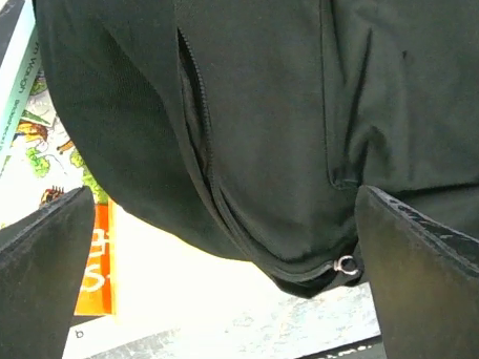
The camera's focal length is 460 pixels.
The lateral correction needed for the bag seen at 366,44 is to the right.
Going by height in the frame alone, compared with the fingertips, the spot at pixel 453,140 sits higher.
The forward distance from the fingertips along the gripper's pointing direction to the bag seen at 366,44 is 0.17 meters.
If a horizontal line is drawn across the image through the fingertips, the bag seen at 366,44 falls above it.
